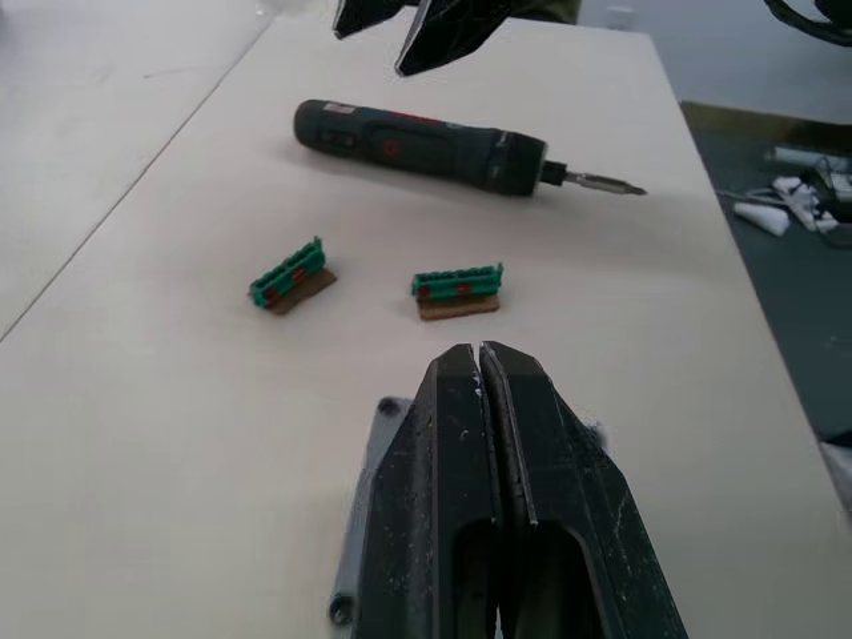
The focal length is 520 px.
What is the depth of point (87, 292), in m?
0.256
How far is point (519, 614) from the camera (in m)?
0.062
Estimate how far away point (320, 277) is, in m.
0.267
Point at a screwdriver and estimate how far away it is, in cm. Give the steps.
Location: (495, 160)
Edge pixels: (295, 120), (645, 190)
Apparent size = √((645 - 295)² + (190 - 120)²) = 357 px
Physical size ≈ 22.5 cm
Depth = focal length × physical size / apparent size = 520 × 22.5 / 357 = 32.8 cm
